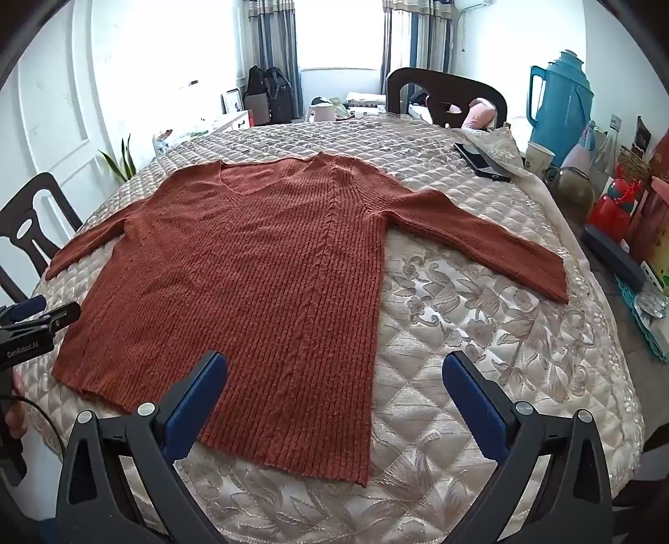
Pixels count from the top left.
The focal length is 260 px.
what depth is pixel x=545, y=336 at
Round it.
~16 cm
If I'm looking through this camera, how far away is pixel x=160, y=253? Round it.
~24 cm
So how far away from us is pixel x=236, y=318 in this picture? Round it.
~18 cm
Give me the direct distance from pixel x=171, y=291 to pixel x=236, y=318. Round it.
~8 cm
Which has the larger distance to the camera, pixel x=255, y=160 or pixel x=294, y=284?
pixel x=255, y=160
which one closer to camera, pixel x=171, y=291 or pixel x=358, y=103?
pixel x=171, y=291
